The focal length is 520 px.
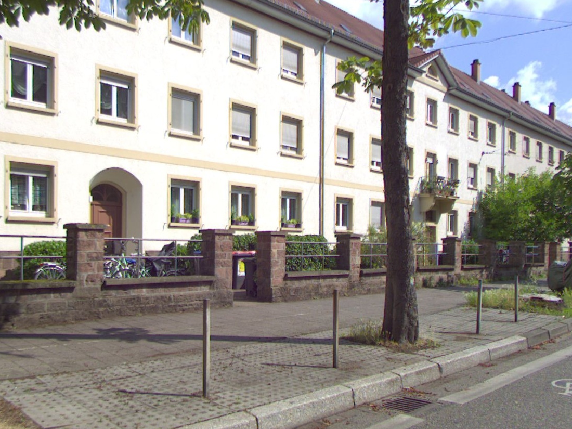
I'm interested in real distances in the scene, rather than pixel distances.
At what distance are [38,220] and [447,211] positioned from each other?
2401cm

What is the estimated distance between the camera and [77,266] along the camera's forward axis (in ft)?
27.3

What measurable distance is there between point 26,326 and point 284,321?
429 centimetres

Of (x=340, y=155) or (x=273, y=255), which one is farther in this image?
(x=340, y=155)

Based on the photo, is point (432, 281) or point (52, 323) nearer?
point (52, 323)

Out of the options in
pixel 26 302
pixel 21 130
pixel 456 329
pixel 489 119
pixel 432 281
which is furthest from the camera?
pixel 489 119

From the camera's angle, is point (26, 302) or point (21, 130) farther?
point (21, 130)

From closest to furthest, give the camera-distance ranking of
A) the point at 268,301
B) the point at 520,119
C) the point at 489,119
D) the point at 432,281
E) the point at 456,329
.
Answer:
the point at 456,329 < the point at 268,301 < the point at 432,281 < the point at 489,119 < the point at 520,119

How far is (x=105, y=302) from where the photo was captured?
8.61 meters

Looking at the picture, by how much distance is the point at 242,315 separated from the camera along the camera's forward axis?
375 inches

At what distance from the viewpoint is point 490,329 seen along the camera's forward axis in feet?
30.7

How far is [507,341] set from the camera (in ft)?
27.1

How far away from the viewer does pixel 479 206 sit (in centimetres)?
3459

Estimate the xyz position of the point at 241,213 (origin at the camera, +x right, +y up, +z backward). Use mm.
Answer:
(-1742, 11, -19586)

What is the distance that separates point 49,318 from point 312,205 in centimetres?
1551

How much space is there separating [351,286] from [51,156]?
29.5 feet

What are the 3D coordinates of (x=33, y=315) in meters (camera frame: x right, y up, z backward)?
(-3.96, -1.52, -7.61)

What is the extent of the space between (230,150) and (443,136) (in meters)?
16.6

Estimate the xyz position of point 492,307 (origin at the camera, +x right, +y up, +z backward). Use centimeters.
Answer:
(441, -195, -1177)

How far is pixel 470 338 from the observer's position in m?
8.43

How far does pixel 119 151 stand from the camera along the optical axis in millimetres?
15572

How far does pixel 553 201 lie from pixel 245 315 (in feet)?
97.3

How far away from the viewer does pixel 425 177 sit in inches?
1161
